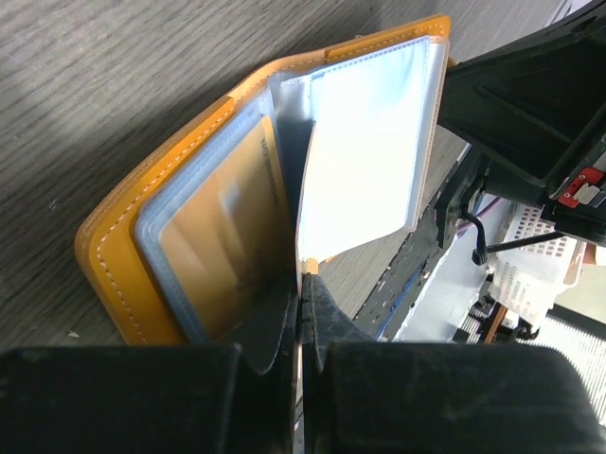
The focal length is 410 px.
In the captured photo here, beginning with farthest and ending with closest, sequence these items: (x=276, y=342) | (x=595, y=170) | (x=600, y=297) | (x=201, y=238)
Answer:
(x=600, y=297) > (x=595, y=170) > (x=201, y=238) > (x=276, y=342)

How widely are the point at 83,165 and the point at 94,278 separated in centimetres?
2.6

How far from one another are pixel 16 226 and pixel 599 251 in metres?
1.69

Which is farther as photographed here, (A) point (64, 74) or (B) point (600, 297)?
(B) point (600, 297)

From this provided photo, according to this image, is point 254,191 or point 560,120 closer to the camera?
point 254,191

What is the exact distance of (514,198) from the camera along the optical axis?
1.262 feet

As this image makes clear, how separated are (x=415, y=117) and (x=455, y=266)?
396 mm

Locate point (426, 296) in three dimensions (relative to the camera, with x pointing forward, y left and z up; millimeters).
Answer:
(438, -133, -75)

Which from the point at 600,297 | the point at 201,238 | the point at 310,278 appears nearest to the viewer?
the point at 201,238

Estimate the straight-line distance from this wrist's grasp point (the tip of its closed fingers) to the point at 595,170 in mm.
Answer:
132

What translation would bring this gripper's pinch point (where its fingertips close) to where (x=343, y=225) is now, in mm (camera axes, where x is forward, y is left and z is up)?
(26, -20, 19)

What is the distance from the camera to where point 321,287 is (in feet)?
0.41

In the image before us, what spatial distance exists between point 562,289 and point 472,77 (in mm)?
644

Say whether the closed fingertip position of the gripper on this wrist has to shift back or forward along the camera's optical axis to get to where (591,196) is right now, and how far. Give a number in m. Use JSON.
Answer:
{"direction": "forward", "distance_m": 0.025}

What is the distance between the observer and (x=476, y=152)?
37.0cm

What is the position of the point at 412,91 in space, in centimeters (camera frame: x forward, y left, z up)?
(15.4, -4.1, 5.1)

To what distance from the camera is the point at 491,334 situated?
8.795ft

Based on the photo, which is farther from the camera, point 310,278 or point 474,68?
point 474,68

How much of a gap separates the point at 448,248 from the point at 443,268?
1.40 inches

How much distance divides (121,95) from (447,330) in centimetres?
67.6

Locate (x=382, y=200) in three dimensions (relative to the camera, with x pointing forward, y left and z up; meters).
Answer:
(0.183, -0.035, 0.012)

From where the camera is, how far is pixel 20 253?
0.285 feet

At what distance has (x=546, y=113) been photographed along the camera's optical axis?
180 mm

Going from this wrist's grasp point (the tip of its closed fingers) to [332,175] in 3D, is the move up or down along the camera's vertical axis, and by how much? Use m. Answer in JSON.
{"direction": "up", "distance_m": 0.038}

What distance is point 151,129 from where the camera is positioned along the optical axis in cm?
10.2

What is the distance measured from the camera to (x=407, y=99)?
15.6 cm

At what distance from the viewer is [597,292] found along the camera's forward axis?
12.380ft
